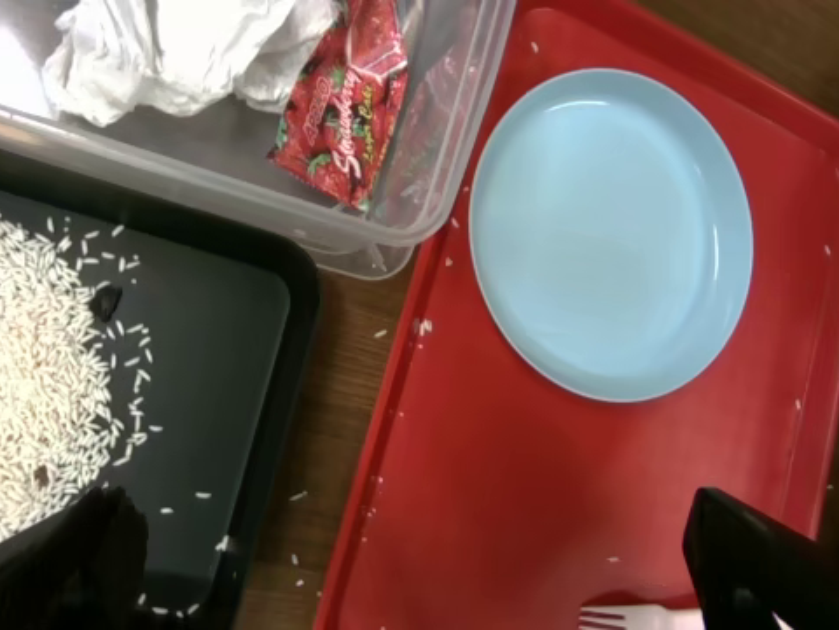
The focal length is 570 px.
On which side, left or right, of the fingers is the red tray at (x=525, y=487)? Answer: right
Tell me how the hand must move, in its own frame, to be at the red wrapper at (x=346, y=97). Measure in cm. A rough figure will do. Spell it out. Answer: left three centimetres; up five centimetres; forward twenty-two centimetres
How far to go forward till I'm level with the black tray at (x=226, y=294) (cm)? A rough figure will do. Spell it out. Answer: seventeen centimetres
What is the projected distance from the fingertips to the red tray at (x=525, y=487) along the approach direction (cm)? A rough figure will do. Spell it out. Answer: seventeen centimetres
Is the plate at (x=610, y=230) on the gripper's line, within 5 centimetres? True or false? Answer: false
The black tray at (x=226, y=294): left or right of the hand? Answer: left
